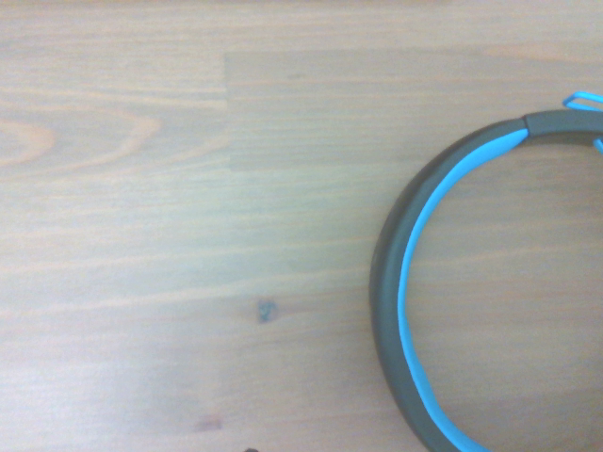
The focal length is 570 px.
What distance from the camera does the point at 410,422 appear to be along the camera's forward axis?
0.625 feet

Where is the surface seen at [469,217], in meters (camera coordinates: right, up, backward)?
(0.066, 0.004, -0.224)

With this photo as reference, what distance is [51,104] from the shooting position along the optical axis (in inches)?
8.35

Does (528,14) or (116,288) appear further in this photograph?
(528,14)

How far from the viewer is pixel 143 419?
20.3 centimetres

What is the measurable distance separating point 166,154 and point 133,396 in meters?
0.09

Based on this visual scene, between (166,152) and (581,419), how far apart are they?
0.19 metres

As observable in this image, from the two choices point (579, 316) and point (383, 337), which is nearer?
point (383, 337)

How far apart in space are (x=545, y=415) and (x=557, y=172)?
0.10 m

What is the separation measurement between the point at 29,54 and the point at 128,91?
0.04m

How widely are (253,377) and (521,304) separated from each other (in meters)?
0.11

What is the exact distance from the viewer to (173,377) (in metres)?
0.21

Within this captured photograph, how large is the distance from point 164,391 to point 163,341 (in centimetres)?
1.7

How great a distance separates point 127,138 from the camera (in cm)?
21.4

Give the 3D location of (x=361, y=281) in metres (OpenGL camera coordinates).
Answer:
(0.023, -0.020, -0.218)

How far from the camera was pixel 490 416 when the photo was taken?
216 mm

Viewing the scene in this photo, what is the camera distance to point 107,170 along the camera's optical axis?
0.21 meters

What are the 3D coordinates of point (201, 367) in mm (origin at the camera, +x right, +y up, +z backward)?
(-36, -51, -207)

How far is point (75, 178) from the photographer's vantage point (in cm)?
21.0

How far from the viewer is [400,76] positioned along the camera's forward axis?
229mm

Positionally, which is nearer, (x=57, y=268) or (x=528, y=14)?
(x=57, y=268)
